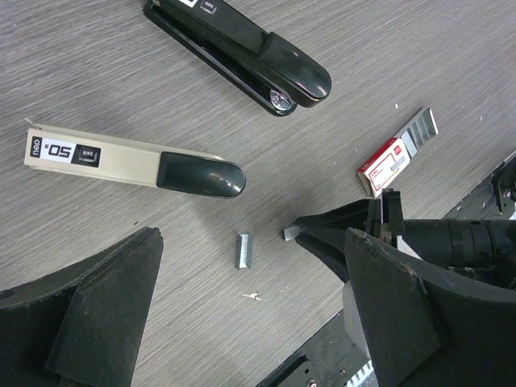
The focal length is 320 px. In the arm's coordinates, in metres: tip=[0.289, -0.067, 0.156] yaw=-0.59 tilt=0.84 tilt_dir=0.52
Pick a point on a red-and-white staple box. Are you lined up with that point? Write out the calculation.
Red-and-white staple box: at (386, 164)
Going straight down, the gripper lands at: (179, 194)
Gap right in the image ≈ 0.241 m
Gap up in the image ≈ 0.021 m
Image right, in the arm's axes = (cos(yaw), sin(yaw)) = (cos(-0.59), sin(-0.59)) = (0.831, -0.556)
Image up, in the arm's axes = (-sin(yaw), cos(yaw)) = (0.556, 0.831)
Move = gap right · image right + gap up · image up = 0.241 · (0.831, -0.556) + 0.021 · (0.556, 0.831) = (0.212, -0.117) m
Target = tip + move = (0.289, -0.067) + (0.212, -0.117) = (0.501, -0.184) m
Length of the move = √(0.212² + (-0.117)²) = 0.242 m
Lined up (within 0.02 m)? 0.242 ≥ 0.02, so no
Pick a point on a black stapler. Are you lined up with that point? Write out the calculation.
Black stapler: at (243, 44)
Going straight down, the gripper lands at: (179, 194)
Gap right in the image ≈ 0.036 m
Gap up in the image ≈ 0.113 m
Image right, in the arm's axes = (cos(yaw), sin(yaw)) = (cos(-0.59), sin(-0.59)) = (0.831, -0.556)
Image up, in the arm's axes = (-sin(yaw), cos(yaw)) = (0.556, 0.831)
Move = gap right · image right + gap up · image up = 0.036 · (0.831, -0.556) + 0.113 · (0.556, 0.831) = (0.093, 0.074) m
Target = tip + move = (0.289, -0.067) + (0.093, 0.074) = (0.382, 0.007) m
Length of the move = √(0.093² + 0.074²) = 0.119 m
Lined up (within 0.02 m)? 0.119 ≥ 0.02, so no
